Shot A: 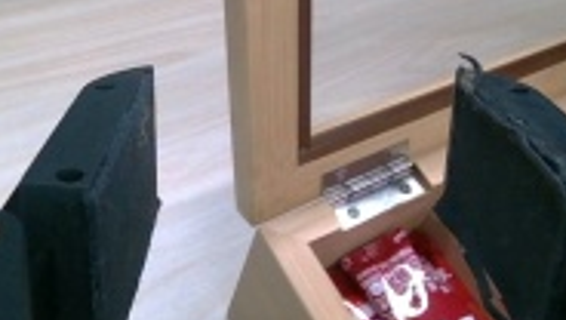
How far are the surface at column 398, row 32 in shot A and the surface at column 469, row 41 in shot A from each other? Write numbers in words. Thirty-nine millimetres.
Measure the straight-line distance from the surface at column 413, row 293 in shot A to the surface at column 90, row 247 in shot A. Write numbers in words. One hundred eighty millimetres.
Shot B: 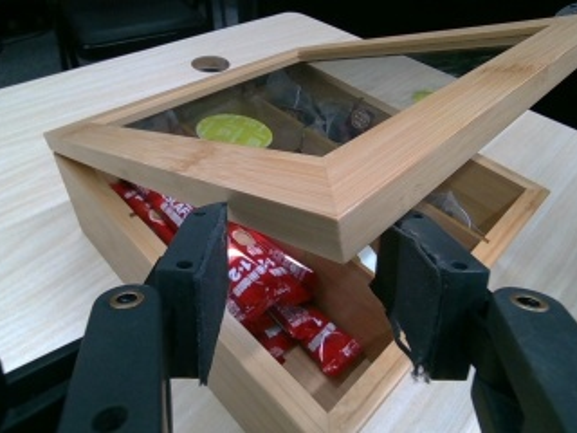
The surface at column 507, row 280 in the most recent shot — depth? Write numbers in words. Three hundred two millimetres.
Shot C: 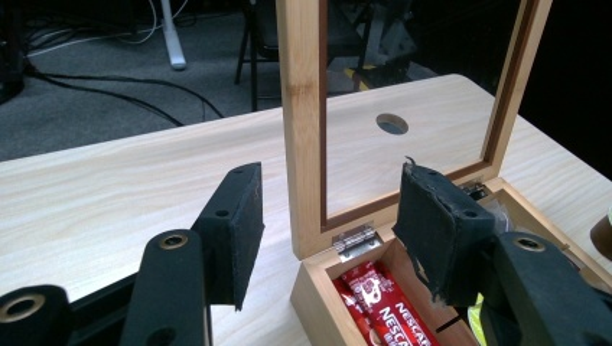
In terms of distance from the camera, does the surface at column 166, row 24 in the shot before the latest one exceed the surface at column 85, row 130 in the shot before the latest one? Yes.
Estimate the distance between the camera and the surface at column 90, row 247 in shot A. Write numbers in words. Seventy-four millimetres.
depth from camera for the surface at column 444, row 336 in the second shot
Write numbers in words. Seventy-two millimetres.
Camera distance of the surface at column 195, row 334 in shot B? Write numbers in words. Seventy-three millimetres.
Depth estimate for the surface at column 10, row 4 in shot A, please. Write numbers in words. Three hundred fifty-one millimetres.
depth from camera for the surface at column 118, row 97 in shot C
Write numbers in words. One thousand three hundred thirty-eight millimetres.
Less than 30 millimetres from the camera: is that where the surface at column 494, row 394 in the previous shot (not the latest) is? No.
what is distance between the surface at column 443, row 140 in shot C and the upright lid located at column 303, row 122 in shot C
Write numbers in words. One hundred forty-five millimetres.
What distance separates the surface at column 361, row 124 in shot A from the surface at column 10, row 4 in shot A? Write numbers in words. Two hundred twenty-five millimetres.
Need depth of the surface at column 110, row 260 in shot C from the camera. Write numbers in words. Two hundred seventy-three millimetres.
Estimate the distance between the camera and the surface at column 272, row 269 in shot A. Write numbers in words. Two hundred twenty-two millimetres.
